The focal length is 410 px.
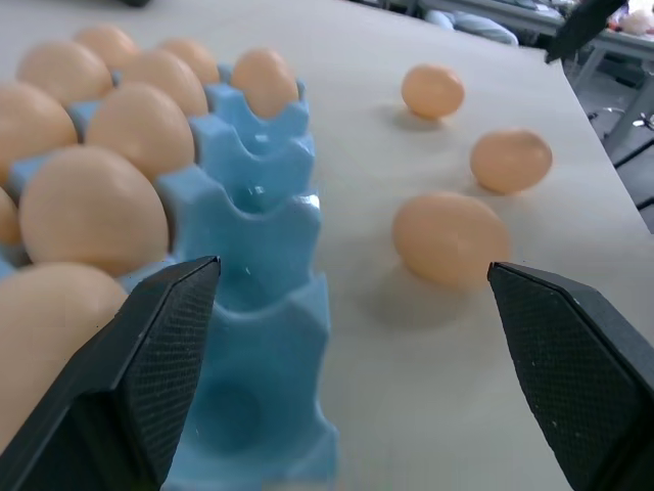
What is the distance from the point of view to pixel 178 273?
84mm

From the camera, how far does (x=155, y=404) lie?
0.07 meters

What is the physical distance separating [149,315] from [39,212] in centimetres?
6.9

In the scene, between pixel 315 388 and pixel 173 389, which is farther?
pixel 315 388

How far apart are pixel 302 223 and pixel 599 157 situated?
30.5 centimetres

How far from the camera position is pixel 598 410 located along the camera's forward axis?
0.209 feet

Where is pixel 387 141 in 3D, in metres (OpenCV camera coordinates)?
(0.042, -0.073, 0.277)

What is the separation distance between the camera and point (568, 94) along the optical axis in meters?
0.46

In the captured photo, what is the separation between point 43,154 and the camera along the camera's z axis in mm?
141

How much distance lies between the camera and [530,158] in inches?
9.05

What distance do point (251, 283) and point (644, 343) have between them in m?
0.12

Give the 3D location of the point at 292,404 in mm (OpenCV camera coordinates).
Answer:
(-9, 43, 110)

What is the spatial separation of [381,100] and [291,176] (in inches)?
7.48

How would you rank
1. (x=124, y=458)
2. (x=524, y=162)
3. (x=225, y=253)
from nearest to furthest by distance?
(x=124, y=458), (x=225, y=253), (x=524, y=162)

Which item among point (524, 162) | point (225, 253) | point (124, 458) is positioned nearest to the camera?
point (124, 458)

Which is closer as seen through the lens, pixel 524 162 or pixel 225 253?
pixel 225 253

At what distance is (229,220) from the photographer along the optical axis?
0.479 ft

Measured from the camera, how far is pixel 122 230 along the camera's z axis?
0.374 feet

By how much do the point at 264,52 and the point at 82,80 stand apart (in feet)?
0.32

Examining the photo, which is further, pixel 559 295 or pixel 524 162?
pixel 524 162

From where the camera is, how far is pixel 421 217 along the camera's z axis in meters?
0.17

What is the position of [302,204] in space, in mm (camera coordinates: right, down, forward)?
(-8, -15, 144)

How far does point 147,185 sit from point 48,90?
8.8 cm
